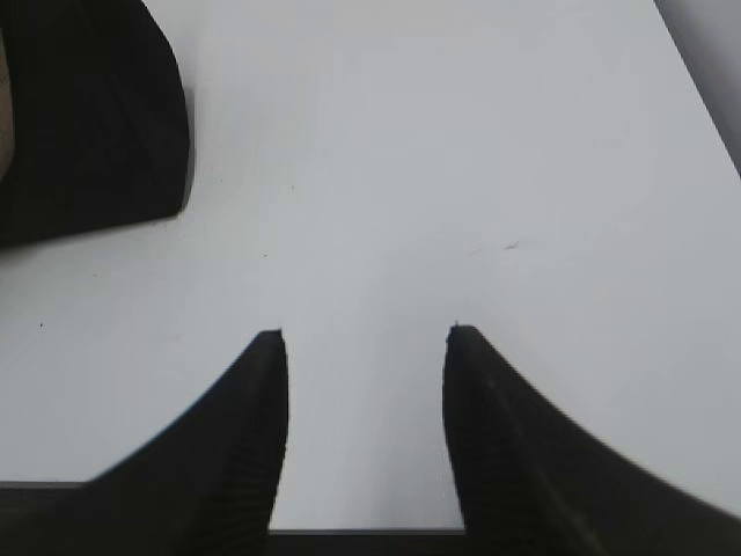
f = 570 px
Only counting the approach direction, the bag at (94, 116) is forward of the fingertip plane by 27.0 centimeters.
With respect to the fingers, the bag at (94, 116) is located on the left.
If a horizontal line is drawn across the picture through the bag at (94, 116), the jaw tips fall below it.
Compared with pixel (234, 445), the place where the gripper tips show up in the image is higher.
